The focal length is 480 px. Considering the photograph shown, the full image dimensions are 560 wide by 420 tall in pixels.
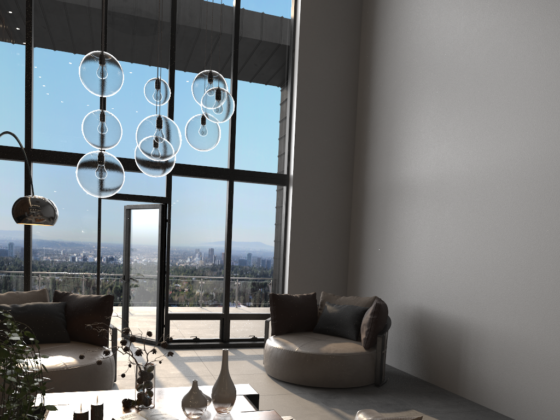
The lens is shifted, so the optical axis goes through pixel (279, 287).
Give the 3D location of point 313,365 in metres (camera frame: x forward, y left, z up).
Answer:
(4.84, -0.34, -0.79)

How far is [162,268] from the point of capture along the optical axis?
6.63 m

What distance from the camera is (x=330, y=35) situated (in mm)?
6862

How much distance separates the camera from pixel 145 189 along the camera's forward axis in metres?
6.48

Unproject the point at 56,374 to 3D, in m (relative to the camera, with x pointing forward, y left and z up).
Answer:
(3.77, 1.76, -0.68)

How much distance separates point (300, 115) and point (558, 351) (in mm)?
4644

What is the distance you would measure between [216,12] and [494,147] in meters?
4.35

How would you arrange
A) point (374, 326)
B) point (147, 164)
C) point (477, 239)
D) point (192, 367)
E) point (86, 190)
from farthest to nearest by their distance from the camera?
point (192, 367)
point (374, 326)
point (477, 239)
point (147, 164)
point (86, 190)

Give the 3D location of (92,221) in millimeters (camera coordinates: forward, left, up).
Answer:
(6297, 2471, 870)

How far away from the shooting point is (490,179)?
4.51 m

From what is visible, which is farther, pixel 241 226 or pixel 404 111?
pixel 241 226

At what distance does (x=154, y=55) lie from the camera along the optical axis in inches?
251

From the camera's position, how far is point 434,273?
208 inches

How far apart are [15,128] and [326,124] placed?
411 cm

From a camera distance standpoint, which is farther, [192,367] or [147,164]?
[192,367]

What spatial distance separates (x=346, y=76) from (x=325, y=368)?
4.50 meters

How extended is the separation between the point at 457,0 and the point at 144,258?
4.95 m

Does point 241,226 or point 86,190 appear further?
point 241,226

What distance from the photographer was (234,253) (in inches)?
273

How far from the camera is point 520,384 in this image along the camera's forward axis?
13.5 feet

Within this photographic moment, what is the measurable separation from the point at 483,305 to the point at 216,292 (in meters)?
3.69

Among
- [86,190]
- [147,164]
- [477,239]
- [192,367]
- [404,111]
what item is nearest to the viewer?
[86,190]

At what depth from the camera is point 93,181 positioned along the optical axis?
2.41 meters
